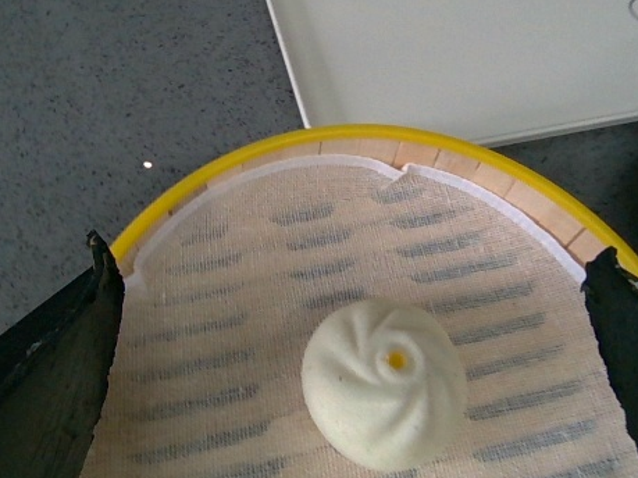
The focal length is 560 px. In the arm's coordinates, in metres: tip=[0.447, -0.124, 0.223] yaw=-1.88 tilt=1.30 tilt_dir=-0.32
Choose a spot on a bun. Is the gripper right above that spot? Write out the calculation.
Bun: at (384, 382)
Where the gripper would land: (309, 472)
Offset right in the image ≈ 0.022 m
Offset up in the image ≈ 0.016 m
Image right, in the arm's axes = (cos(yaw), sin(yaw)) = (cos(-1.88), sin(-1.88)) = (-0.304, -0.953)
Image up, in the arm's axes = (-sin(yaw), cos(yaw)) = (0.953, -0.304)
Move = offset right × image right + offset up × image up = 0.022 × (-0.304, -0.953) + 0.016 × (0.953, -0.304) = (0.009, -0.026) m
Goal = tip + move = (0.447, -0.124) + (0.009, -0.026) = (0.456, -0.150) m
Distance to move = √(0.009² + (-0.026)²) = 0.028 m
Lined up (within 0.02 m)? 0.028 ≥ 0.02, so no
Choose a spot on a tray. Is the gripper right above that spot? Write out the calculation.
Tray: at (481, 2)
Where the gripper would land: (309, 472)
Offset right in the image ≈ 0.125 m
Offset up in the image ≈ 0.301 m
Image right, in the arm's axes = (cos(yaw), sin(yaw)) = (cos(-1.88), sin(-1.88)) = (-0.304, -0.953)
Image up, in the arm's axes = (-sin(yaw), cos(yaw)) = (0.953, -0.304)
Move = offset right × image right + offset up × image up = 0.125 × (-0.304, -0.953) + 0.301 × (0.953, -0.304) = (0.249, -0.211) m
Goal = tip + move = (0.447, -0.124) + (0.249, -0.211) = (0.696, -0.335) m
Distance to move = √(0.249² + (-0.211)²) = 0.326 m
Lined up (within 0.02 m)? 0.326 ≥ 0.02, so no
